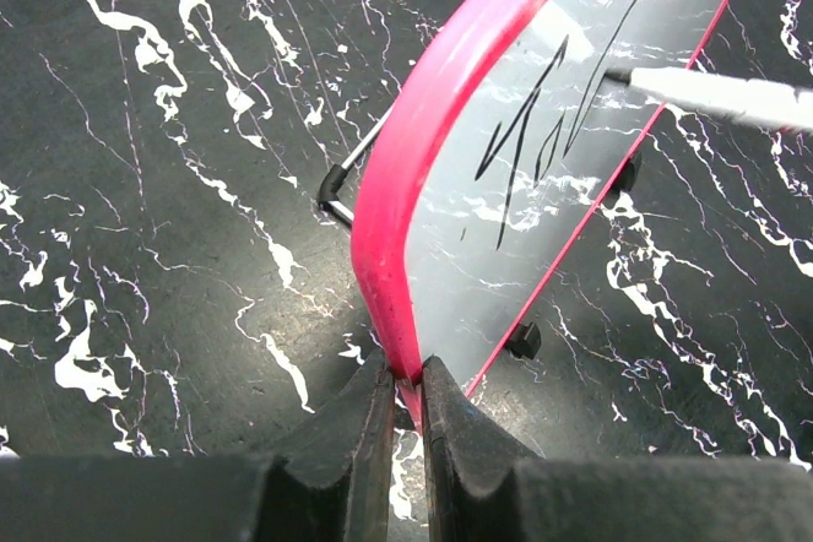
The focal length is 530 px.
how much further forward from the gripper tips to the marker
1.4 in

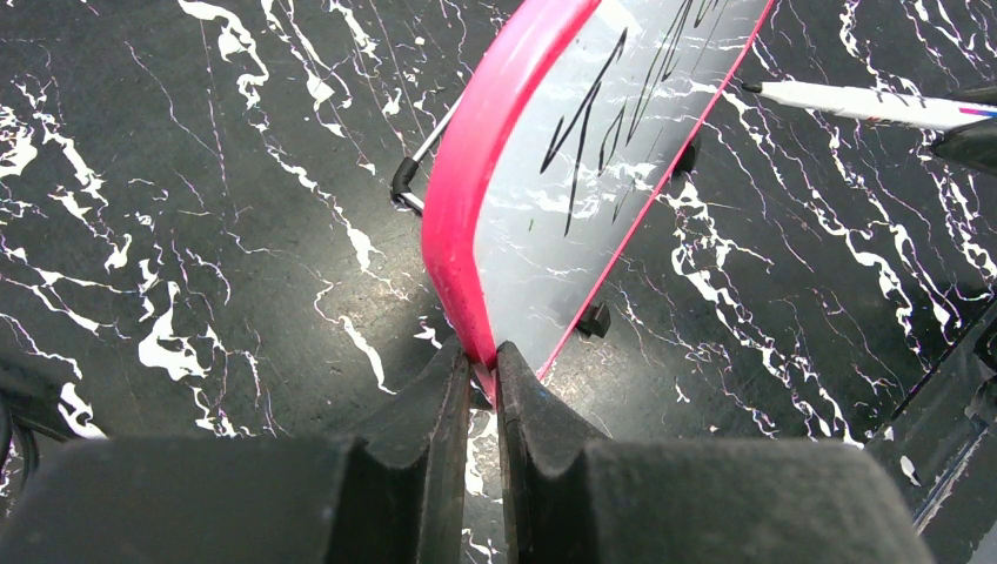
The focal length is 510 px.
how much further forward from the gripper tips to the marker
3.1 in

